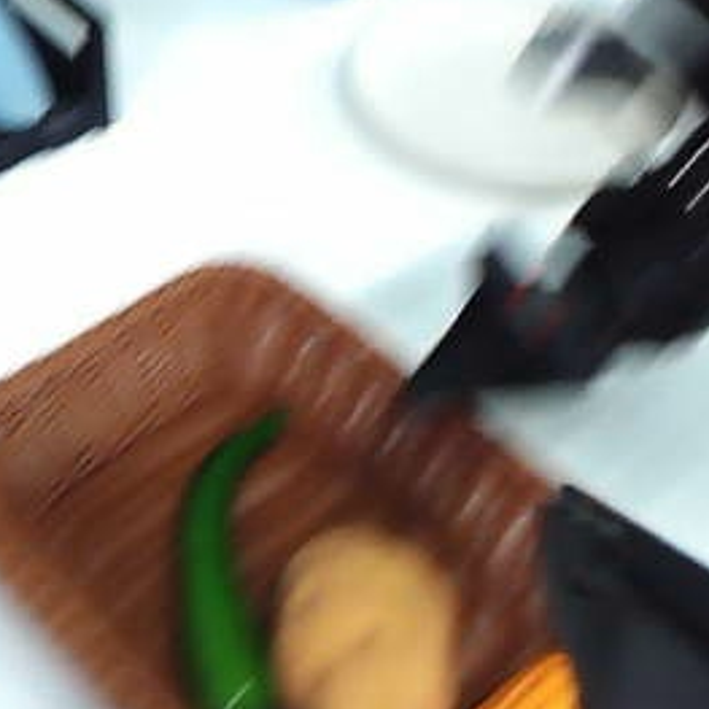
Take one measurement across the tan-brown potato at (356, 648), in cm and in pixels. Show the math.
Real size ~ 7.1 cm
Edges: (270, 648), (459, 648)
Size in the image = 459 - 270 = 189 px
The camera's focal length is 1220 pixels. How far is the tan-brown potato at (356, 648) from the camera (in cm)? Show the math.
Distance from the camera = focal length * real size / size in the image = 1220 * 7.1 / 189 = 45.8 cm
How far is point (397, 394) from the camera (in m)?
0.532
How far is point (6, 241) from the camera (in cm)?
67.0
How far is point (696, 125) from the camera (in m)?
0.436
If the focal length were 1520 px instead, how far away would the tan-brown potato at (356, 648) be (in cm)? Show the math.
Distance from the camera = focal length * real size / size in the image = 1520 * 7.1 / 189 = 57.1 cm
